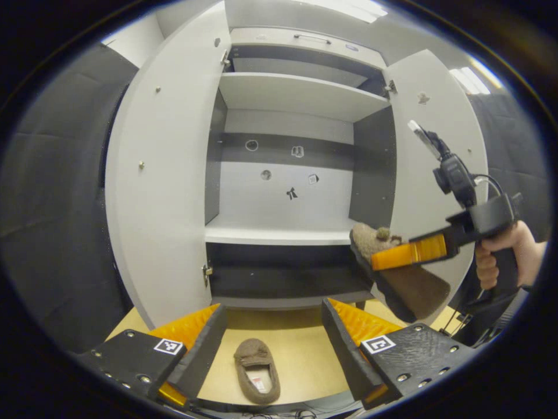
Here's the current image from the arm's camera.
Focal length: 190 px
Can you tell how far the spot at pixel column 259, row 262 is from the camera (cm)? 68.6 centimeters
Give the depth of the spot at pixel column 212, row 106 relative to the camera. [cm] 36.2 centimeters
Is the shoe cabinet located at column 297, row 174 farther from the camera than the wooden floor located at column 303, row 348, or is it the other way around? the shoe cabinet
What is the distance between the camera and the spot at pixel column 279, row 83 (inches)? 16.2 inches
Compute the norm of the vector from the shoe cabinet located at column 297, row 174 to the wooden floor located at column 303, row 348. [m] 0.652 meters
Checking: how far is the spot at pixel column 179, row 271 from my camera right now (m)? 0.251 meters
